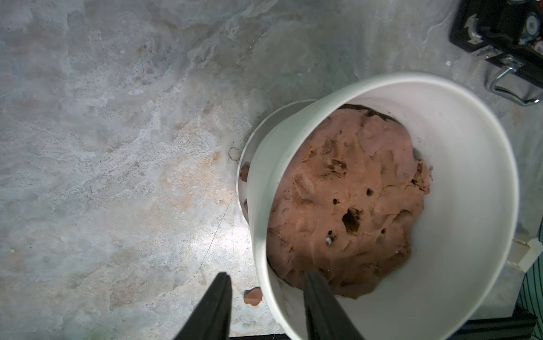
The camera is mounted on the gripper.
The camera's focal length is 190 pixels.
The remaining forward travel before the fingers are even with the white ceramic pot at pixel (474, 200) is 7.1cm.
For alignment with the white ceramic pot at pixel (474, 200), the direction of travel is right.
